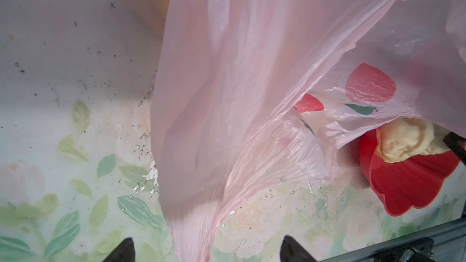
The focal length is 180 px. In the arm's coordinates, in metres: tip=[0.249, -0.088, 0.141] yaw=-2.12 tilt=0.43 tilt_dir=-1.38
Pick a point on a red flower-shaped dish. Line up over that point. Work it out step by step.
Red flower-shaped dish: at (405, 183)
Going straight down, the gripper lands at: (168, 165)
Gap right in the image ≈ 0.428 m
Gap up in the image ≈ -0.065 m
Image right, in the arm's axes = (cos(yaw), sin(yaw)) = (cos(-2.12), sin(-2.12)) = (-0.522, -0.853)
Image up, in the arm's axes = (-sin(yaw), cos(yaw)) = (0.853, -0.522)
Move = gap right × image right + gap up × image up = 0.428 × (-0.522, -0.853) + (-0.065) × (0.853, -0.522) = (-0.279, -0.331) m
Target = tip + move = (0.249, -0.088) + (-0.279, -0.331) = (-0.030, -0.419) m
Distance to move = √((-0.279)² + (-0.331)²) = 0.433 m
Lined up already (within 0.02 m)? 0.433 ≥ 0.02, so no
